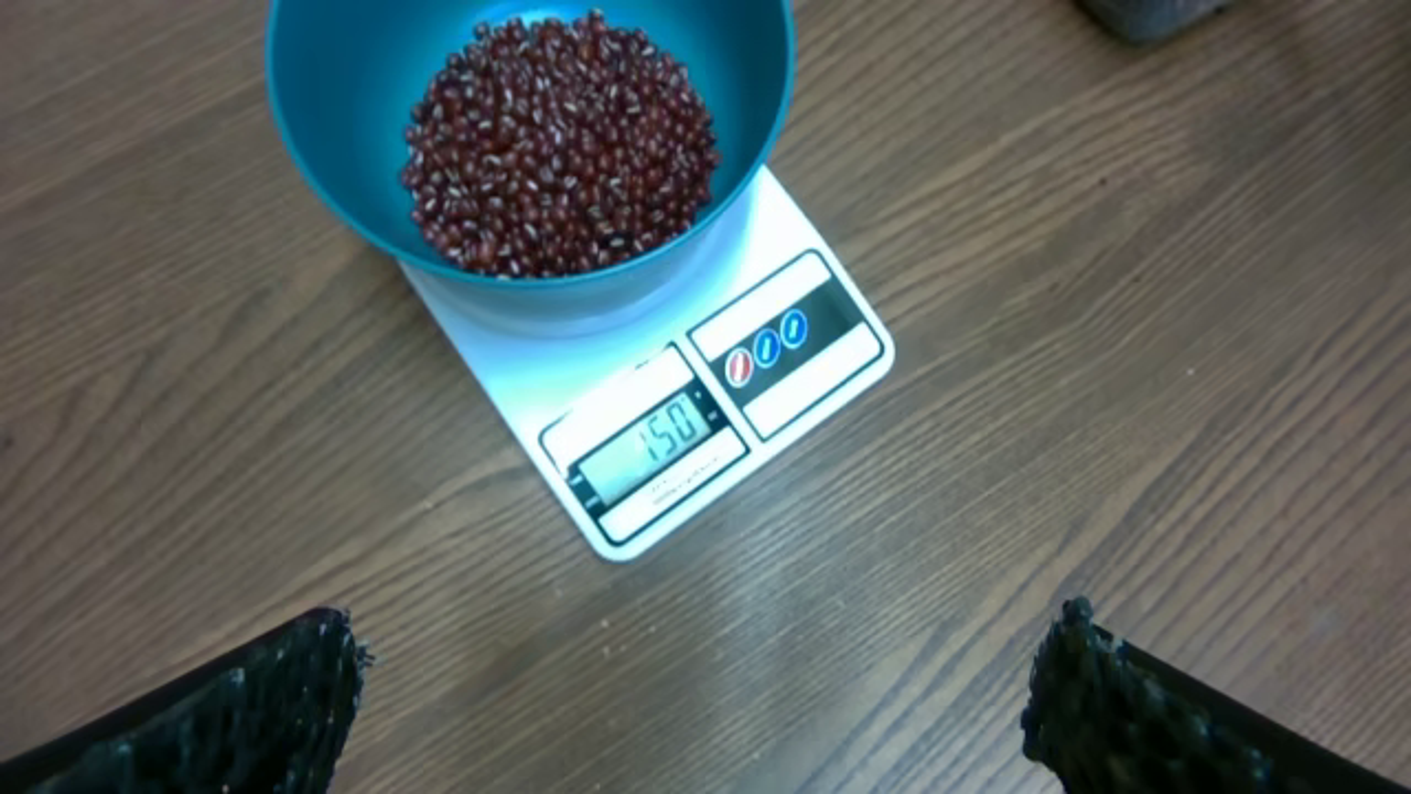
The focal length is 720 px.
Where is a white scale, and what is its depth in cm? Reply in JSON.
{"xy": [653, 400], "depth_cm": 29.3}
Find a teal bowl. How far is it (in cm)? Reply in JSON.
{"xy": [356, 51], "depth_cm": 25.8}
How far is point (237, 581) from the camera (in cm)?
29.0
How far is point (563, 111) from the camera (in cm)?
27.5
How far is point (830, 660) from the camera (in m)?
0.297
